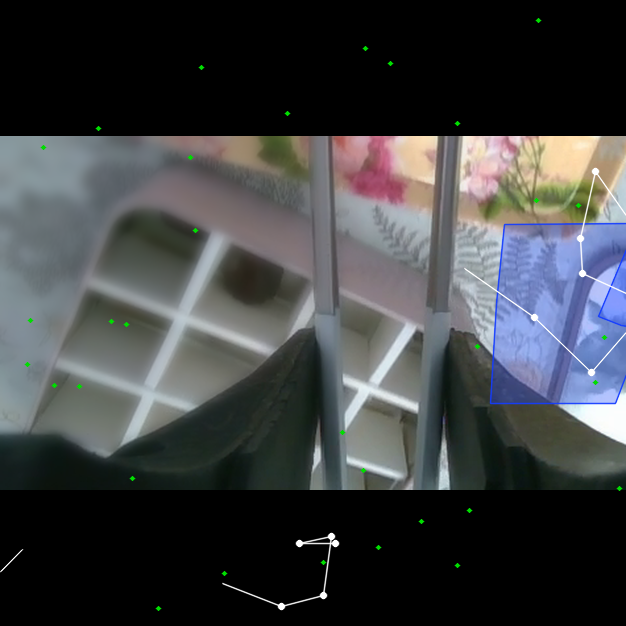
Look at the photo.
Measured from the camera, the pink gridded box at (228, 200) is 0.25 m away.
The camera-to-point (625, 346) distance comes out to 0.31 m.
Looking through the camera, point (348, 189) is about 0.26 m away.
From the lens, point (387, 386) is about 0.27 m away.
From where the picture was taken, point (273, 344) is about 0.26 m away.
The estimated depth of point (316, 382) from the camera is 0.13 m.
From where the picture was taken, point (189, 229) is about 0.27 m away.
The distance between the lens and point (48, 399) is 0.29 m.
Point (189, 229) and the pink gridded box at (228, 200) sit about 0.03 m from each other.
